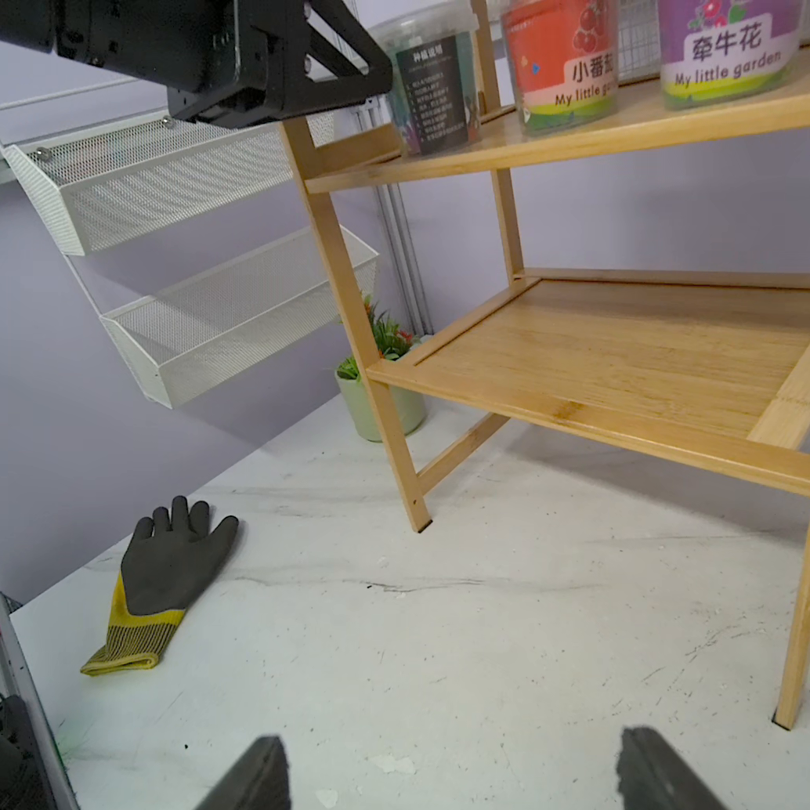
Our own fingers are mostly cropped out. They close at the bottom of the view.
Operator: How far off is the red-labelled seed container at x=561, y=34 from whoever took this picture?
A. 10 inches
B. 6 inches
Robot: A.
Operator: which way in the cam pic up or down so the jaws face the red-labelled seed container at x=561, y=34
A. down
B. up
Robot: B.
Operator: What's the sideways correction so the jaws line up with the red-labelled seed container at x=561, y=34?
A. right by 2 inches
B. left by 2 inches
Robot: A.
